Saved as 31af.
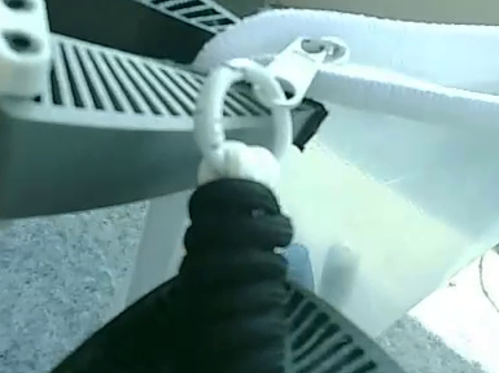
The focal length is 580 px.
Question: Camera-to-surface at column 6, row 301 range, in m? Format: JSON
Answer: {"result_m": 0.309}

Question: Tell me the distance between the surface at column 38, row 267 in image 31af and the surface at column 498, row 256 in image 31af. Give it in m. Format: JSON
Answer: {"result_m": 0.286}

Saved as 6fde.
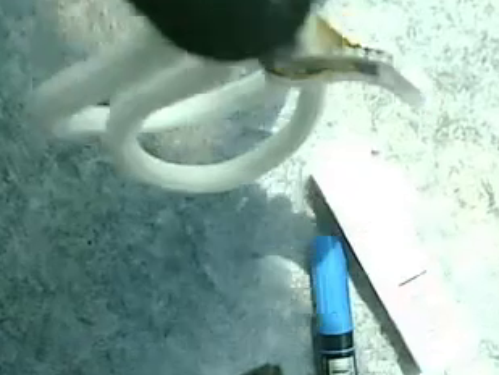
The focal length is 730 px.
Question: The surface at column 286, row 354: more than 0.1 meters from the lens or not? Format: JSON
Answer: {"result": true}

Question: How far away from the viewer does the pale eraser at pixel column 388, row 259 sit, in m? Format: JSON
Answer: {"result_m": 0.179}

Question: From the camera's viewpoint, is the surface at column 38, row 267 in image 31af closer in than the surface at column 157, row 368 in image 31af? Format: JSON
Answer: {"result": false}

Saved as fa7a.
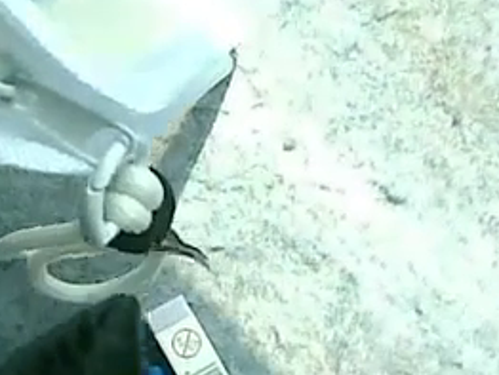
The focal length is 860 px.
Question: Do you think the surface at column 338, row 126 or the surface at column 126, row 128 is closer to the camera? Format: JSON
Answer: {"result": "surface at column 126, row 128"}

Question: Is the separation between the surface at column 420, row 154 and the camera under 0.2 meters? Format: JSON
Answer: {"result": false}

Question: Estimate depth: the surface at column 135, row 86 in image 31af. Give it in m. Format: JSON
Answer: {"result_m": 0.102}

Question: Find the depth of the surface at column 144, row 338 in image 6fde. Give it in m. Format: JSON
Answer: {"result_m": 0.200}

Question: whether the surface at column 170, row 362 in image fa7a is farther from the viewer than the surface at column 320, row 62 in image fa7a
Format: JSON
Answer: {"result": false}

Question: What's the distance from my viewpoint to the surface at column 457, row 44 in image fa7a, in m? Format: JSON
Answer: {"result_m": 0.351}

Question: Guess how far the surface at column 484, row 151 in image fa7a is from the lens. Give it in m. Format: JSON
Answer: {"result_m": 0.341}

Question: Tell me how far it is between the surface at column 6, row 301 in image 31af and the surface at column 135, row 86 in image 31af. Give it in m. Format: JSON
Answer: {"result_m": 0.243}

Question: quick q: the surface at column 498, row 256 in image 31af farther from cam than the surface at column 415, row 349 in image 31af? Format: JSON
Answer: {"result": true}

